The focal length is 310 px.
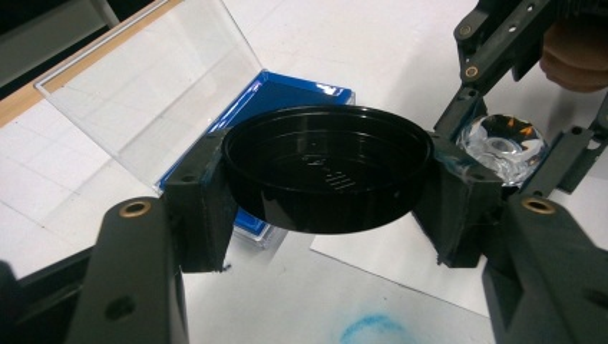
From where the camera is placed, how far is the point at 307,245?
181 mm

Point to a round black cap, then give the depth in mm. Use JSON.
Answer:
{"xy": [326, 168], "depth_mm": 88}

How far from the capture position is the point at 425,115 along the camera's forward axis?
233 mm

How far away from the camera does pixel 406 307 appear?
0.504 feet

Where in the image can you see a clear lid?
[144, 92]

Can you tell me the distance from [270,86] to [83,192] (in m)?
0.165

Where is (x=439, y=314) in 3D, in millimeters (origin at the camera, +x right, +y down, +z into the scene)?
(66, 70, 150)

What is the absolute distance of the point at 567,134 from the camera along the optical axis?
115 mm

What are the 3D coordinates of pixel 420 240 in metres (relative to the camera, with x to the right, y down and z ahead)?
(0.066, 0.039, 0.174)

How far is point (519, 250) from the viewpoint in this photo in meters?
0.055

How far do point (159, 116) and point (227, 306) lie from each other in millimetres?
132

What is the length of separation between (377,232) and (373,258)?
16 millimetres

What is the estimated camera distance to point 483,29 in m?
0.148

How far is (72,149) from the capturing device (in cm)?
26.5

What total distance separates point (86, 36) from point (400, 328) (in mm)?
1869

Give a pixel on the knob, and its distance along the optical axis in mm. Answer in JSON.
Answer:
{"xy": [502, 141], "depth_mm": 135}

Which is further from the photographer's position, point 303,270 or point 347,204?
point 303,270

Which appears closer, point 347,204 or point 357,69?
point 347,204

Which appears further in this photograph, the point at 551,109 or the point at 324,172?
the point at 551,109

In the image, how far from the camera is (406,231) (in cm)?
17.8
